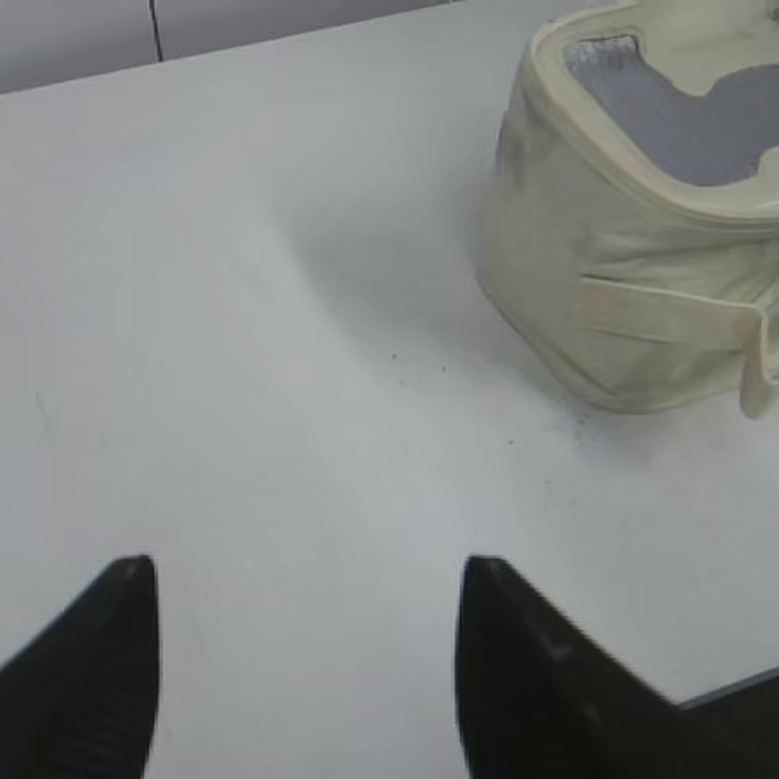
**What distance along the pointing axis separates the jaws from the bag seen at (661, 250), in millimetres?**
266 millimetres

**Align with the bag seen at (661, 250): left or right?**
right

